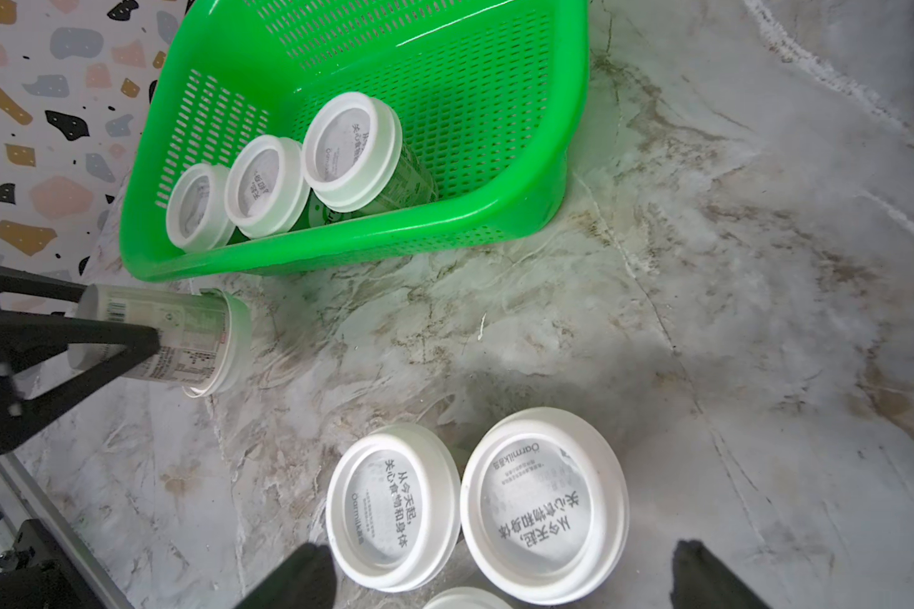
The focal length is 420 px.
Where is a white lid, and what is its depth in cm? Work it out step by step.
Position in the image: (542, 483)
Endpoints: (461, 506), (627, 506)
Span in pixels = 627 - 461 = 166 px
True span ≈ 6.9 cm
Depth = focal length * true span / span in pixels = 420 * 6.9 / 166 = 17.5 cm
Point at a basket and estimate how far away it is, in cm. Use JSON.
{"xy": [455, 34], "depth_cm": 36.2}
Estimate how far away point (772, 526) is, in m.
0.198
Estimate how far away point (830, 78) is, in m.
0.233
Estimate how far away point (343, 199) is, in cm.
26.0
